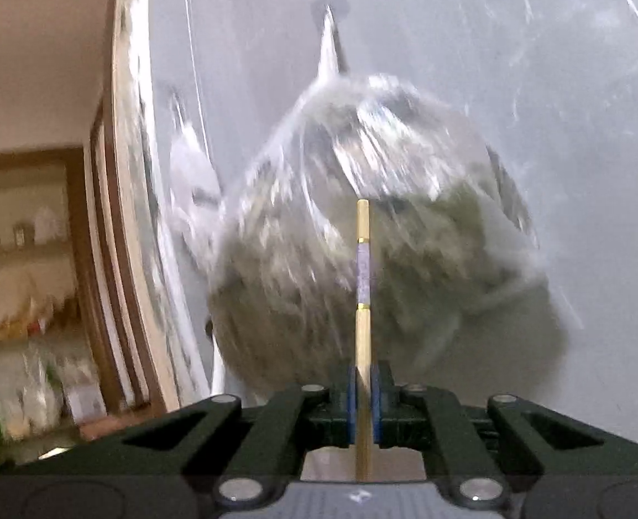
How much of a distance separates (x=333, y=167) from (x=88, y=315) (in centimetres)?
155.7

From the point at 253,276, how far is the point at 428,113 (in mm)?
148

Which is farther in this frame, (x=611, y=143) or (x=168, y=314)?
(x=168, y=314)

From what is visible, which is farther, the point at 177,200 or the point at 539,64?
the point at 177,200

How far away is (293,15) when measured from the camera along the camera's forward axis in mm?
416

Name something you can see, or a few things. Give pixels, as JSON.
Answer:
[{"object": "wooden chopstick", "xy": [363, 274]}, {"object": "clear plastic bag", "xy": [384, 241]}]

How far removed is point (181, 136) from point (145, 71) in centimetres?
15.7

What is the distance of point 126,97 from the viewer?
594mm

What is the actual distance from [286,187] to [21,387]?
1.654m

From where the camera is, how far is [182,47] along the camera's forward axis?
2.020 ft

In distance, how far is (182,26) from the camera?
2.045 feet

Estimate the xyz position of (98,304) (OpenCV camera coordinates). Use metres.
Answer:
(-0.862, 0.164, 1.438)

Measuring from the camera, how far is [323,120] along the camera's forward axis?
0.788 feet

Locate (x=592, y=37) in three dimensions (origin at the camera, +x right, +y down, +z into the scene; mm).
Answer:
(179, -153, 203)

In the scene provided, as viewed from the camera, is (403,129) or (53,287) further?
(53,287)

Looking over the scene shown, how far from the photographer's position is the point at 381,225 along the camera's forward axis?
21.3cm

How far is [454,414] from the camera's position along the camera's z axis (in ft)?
0.258

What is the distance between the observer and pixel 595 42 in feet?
0.664
